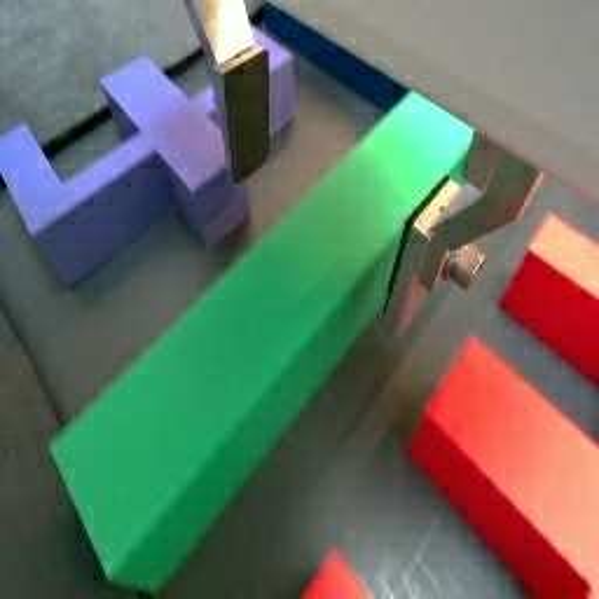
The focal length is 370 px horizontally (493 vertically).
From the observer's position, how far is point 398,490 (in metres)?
0.14

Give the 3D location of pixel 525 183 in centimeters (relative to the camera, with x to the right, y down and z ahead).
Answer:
(5.4, -2.0, 8.4)

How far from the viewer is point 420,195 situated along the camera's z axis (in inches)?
5.98

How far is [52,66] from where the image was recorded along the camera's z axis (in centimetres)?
22.5

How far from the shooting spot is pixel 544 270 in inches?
5.70

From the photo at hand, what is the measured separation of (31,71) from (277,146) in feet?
0.50

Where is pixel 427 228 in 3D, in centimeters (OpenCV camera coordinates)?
(4.0, -1.6, 10.8)

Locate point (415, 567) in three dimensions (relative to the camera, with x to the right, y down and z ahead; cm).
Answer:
(4.2, 6.8, 12.4)

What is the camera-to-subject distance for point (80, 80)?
0.23 m

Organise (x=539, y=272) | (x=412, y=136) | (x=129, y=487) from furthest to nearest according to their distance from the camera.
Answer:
(x=412, y=136), (x=539, y=272), (x=129, y=487)

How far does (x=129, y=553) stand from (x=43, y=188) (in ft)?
0.46

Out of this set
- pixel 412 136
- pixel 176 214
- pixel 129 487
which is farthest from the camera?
pixel 176 214

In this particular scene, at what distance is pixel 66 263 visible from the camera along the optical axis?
0.18 metres

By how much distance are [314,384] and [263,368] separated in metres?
0.04

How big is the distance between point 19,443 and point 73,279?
0.07m

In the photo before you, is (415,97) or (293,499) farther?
(415,97)

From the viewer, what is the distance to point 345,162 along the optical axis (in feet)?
0.53

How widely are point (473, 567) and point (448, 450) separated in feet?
0.11

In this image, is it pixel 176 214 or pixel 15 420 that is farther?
pixel 176 214

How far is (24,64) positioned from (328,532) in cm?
25.8

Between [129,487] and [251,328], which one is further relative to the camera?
[251,328]

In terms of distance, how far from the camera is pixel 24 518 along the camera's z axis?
114 millimetres

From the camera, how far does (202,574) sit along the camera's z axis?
0.413ft
